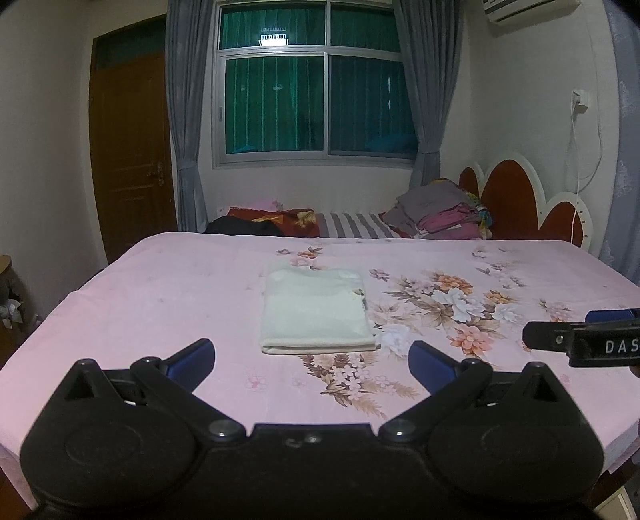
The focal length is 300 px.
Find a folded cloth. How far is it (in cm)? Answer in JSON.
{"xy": [314, 314], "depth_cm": 49.2}
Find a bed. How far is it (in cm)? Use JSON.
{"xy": [160, 288], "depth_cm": 58.5}
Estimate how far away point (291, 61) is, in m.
1.81
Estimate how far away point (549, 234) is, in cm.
119.0
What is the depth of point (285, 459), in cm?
5.1
